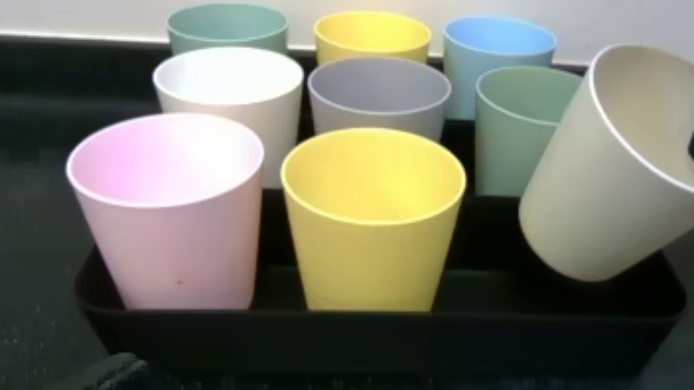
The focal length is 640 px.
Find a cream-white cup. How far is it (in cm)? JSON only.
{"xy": [625, 168], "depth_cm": 22.6}
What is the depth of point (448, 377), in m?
0.28
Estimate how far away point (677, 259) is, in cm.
37.2
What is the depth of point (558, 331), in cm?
26.5
